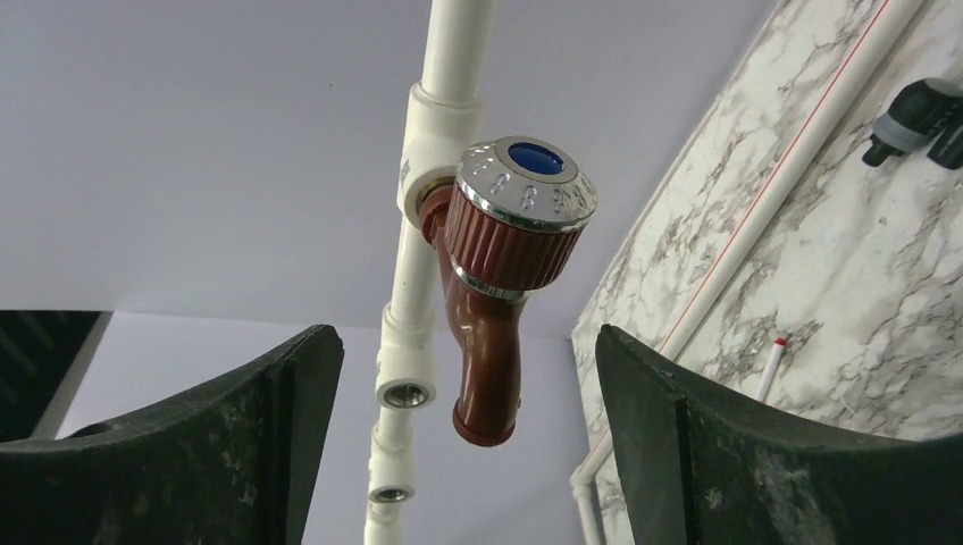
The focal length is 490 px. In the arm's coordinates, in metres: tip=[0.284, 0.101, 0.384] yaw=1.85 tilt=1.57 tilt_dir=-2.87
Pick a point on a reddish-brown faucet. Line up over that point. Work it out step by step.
Reddish-brown faucet: pixel (503, 232)
Going straight down, the gripper lands at: (467, 337)
Error right in the image: about 0.044 m
Error up in the image: about 0.002 m
Image right, in the arm's axes = (cos(yaw), sin(yaw)) = (cos(1.85), sin(1.85)) = (-0.276, 0.961)
Image up, in the arm's axes = (-sin(yaw), cos(yaw)) = (-0.961, -0.276)
Move = error right * image right + error up * image up = 0.044 * (-0.276, 0.961) + 0.002 * (-0.961, -0.276) = (-0.014, 0.042) m
Goal = tip + move = (0.284, 0.101) + (-0.014, 0.042) = (0.270, 0.143) m
Distance to move = sqrt((-0.014)^2 + 0.042^2) = 0.044 m
Already lined up (within 0.02 m)? 0.044 >= 0.02, so no
